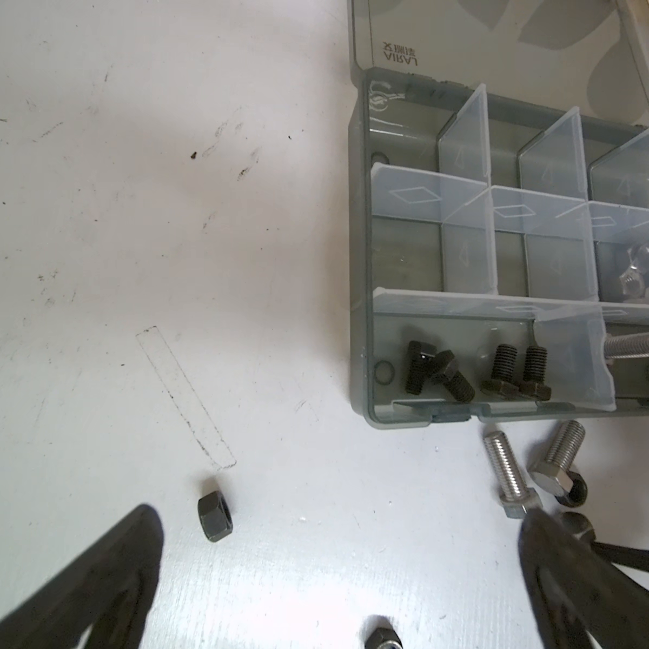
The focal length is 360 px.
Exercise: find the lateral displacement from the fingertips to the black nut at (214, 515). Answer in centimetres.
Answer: It comes to 6.6 centimetres left.
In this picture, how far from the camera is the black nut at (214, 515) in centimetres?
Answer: About 18.9 centimetres.
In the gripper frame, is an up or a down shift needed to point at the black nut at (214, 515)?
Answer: It's down in the gripper's frame.
